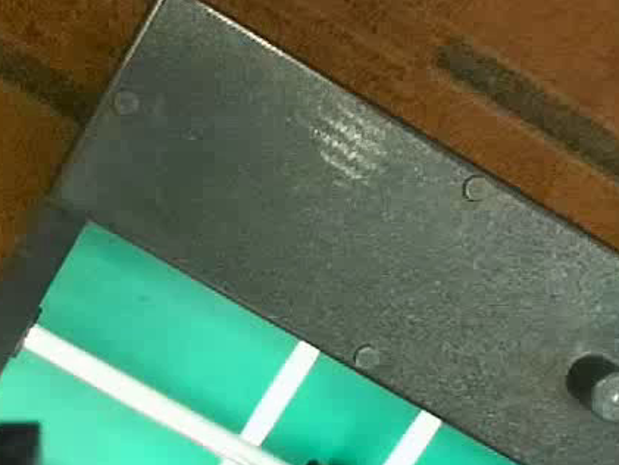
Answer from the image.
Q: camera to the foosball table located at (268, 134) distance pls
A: 20.5 inches
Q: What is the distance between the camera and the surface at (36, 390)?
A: 23.6 inches
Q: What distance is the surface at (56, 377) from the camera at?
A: 23.6 inches
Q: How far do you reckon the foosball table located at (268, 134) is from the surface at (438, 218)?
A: 3.6 inches
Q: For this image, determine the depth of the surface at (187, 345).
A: 24.9 inches
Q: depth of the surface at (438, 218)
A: 21.1 inches
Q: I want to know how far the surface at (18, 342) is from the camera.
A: 21.0 inches
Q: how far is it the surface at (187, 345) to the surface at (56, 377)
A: 3.2 inches
